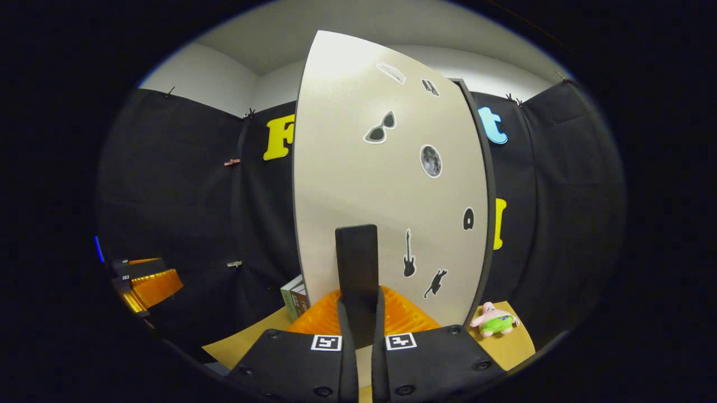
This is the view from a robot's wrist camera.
- distance from camera to the door handle at column 358, row 274: 11.4 cm
- more distant of pixel column 276, row 91 / pixel column 276, row 171: Pixel column 276, row 91
- pixel column 387, row 294 camera distance: 11.6 cm
- pixel column 410, row 76 range from camera: 16.0 cm
- distant one of pixel column 418, row 166, pixel column 280, row 235: Pixel column 280, row 235
- range pixel column 418, row 166 to the door handle at column 358, row 274: 11.7 cm
- depth at pixel column 383, row 202: 14.0 cm
- pixel column 276, row 91 to pixel column 383, row 202 straight line: 101.1 cm
